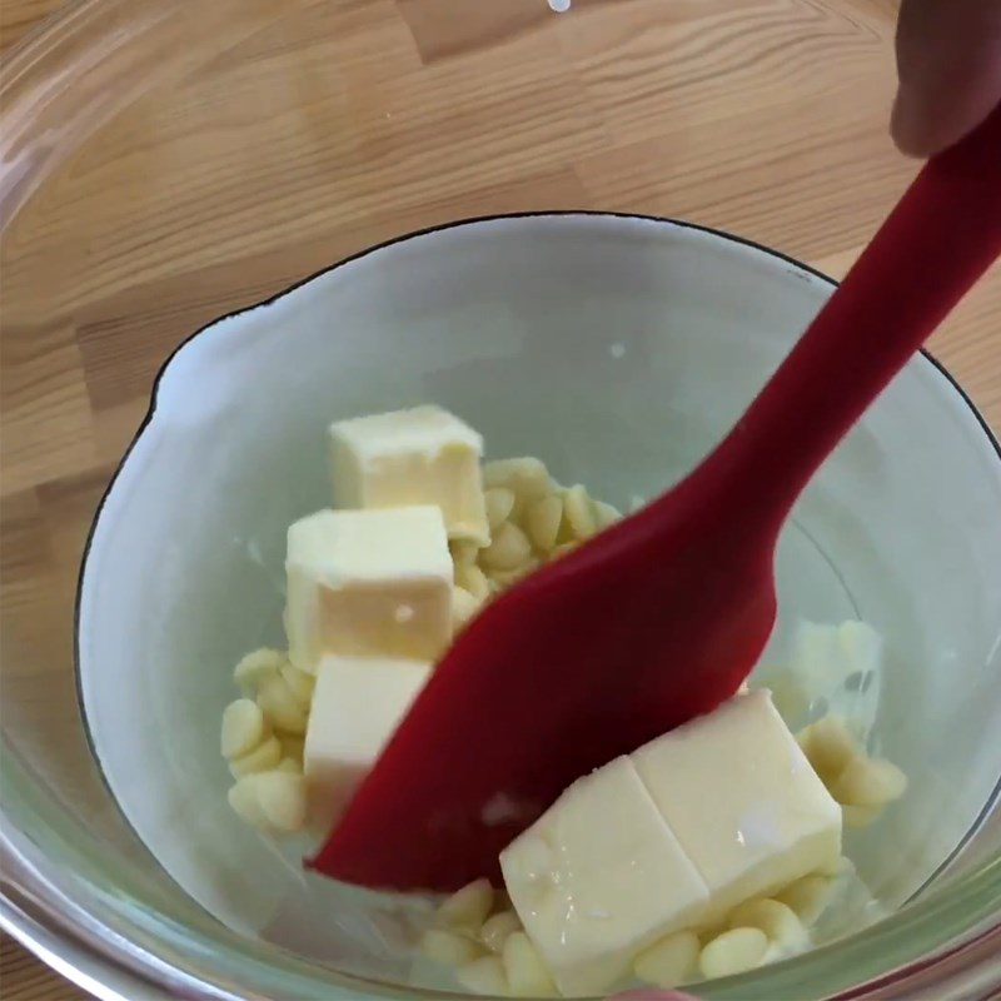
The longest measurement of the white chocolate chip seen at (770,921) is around 0.012 m.
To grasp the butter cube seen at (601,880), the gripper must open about 0.033 m.
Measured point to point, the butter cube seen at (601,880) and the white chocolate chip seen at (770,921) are 0.028 m apart.
